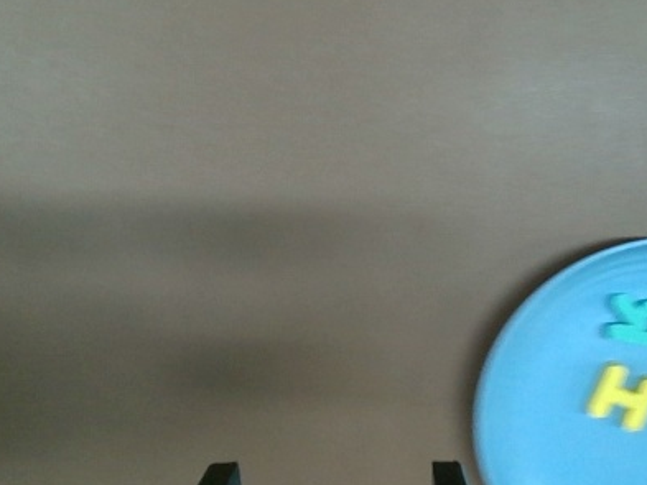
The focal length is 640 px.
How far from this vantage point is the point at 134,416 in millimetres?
386

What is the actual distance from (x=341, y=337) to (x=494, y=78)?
165 millimetres

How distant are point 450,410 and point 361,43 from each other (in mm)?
208

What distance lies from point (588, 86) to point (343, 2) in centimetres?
13.6

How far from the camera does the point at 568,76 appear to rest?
325mm

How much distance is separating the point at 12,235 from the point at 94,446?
134 millimetres

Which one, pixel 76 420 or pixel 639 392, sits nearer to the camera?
pixel 639 392

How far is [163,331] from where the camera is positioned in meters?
0.377

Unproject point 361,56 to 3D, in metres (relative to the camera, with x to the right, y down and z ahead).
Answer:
(0.021, -0.099, 0.340)

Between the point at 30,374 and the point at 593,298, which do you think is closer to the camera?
the point at 593,298

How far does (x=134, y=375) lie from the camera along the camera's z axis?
38.3cm

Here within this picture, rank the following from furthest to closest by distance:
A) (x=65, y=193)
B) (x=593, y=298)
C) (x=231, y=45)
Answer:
(x=65, y=193)
(x=231, y=45)
(x=593, y=298)

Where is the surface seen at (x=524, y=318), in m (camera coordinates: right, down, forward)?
(0.105, 0.039, 0.323)

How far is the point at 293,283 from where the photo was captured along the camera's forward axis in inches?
14.21

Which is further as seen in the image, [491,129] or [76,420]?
[76,420]

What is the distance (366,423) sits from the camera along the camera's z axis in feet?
1.195

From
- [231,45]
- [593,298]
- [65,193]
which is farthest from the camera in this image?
[65,193]

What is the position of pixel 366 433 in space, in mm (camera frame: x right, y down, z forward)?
(25, 110, 365)

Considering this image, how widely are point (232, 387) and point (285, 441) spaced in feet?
0.146

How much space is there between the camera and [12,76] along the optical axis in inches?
14.62

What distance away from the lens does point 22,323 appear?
0.390m

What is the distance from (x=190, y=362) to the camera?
0.376 meters

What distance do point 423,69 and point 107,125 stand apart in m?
0.177
